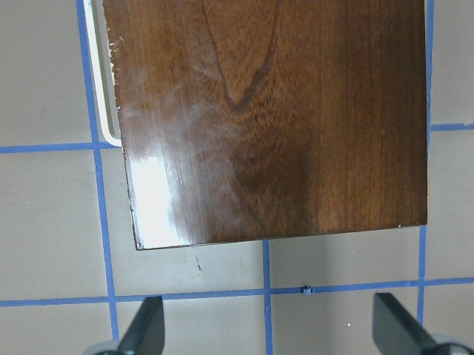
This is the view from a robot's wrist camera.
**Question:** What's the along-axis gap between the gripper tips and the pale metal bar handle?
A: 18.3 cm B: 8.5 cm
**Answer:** A

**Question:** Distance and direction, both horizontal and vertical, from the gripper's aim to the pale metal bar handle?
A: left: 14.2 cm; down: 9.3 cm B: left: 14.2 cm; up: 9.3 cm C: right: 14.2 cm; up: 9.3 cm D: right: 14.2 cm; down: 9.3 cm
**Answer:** B

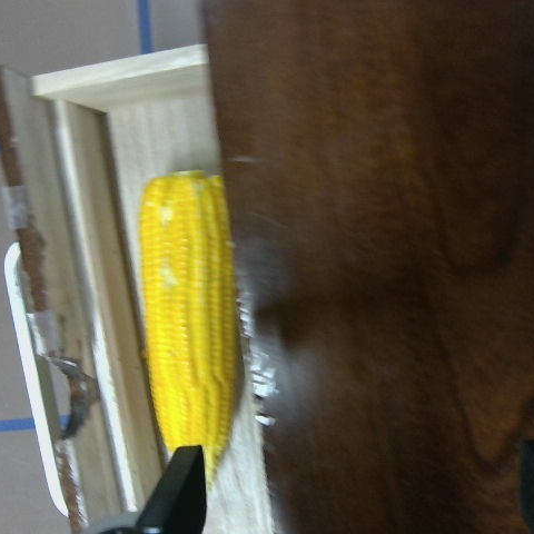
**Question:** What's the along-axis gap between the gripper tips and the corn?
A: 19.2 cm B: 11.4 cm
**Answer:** B

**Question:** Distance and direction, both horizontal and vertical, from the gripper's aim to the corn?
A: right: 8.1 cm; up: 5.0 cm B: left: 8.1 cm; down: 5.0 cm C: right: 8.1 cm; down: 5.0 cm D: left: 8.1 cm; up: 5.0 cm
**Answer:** D

